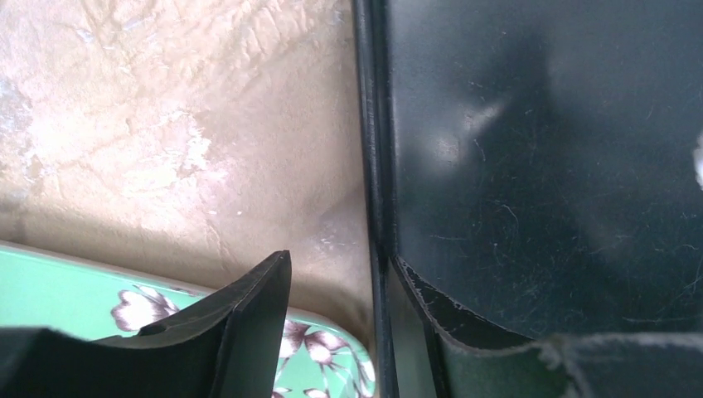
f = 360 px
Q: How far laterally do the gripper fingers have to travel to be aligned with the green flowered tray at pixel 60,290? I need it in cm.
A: Left by 12.9 centimetres.
